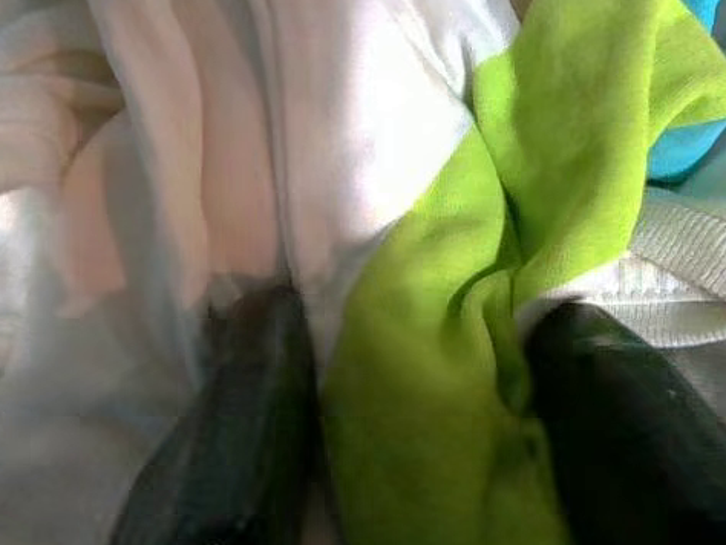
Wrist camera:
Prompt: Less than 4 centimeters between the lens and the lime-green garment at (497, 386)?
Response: No

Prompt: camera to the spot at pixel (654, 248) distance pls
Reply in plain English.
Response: Measured from the camera, the spot at pixel (654, 248) is 9.3 centimeters away.

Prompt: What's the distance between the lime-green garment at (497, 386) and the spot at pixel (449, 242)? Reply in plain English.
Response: The 3D distance between the lime-green garment at (497, 386) and the spot at pixel (449, 242) comes to 2.2 centimeters.

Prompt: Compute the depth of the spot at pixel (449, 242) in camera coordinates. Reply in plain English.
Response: The camera is separated from the spot at pixel (449, 242) by 9.0 centimeters.

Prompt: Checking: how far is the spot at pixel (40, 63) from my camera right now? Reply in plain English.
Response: The spot at pixel (40, 63) is at a depth of 10.7 centimeters.

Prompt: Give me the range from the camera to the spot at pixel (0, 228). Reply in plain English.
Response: Relative to the camera, the spot at pixel (0, 228) sits at a depth of 10.2 centimeters.

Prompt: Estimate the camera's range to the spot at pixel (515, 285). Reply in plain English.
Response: In this image, the depth of the spot at pixel (515, 285) is roughly 8.9 centimeters.

